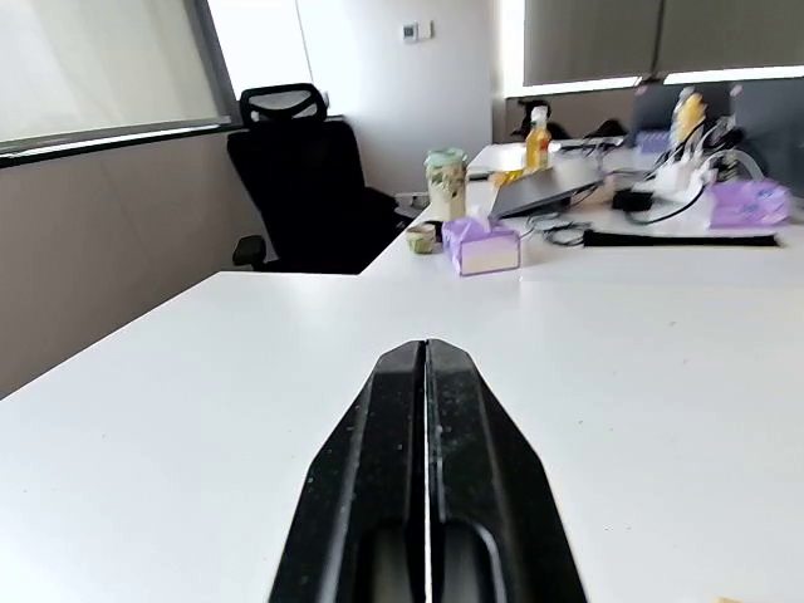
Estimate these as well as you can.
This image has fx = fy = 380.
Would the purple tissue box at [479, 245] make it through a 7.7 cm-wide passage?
no

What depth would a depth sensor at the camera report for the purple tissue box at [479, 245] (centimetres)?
roughly 56.3 cm

